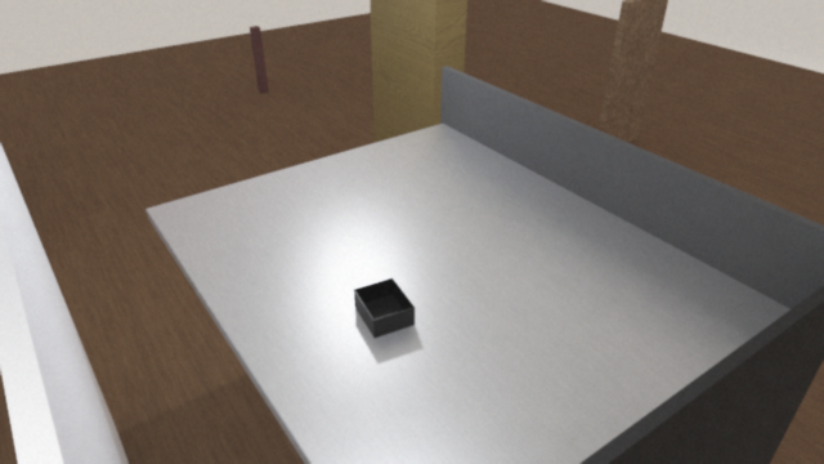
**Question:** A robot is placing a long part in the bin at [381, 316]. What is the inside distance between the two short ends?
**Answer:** about 10.0 cm

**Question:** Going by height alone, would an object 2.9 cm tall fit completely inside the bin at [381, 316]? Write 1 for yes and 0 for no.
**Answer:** 1

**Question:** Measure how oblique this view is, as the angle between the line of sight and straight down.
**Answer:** about 57°

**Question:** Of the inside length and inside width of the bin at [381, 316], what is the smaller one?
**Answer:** about 8.1 cm

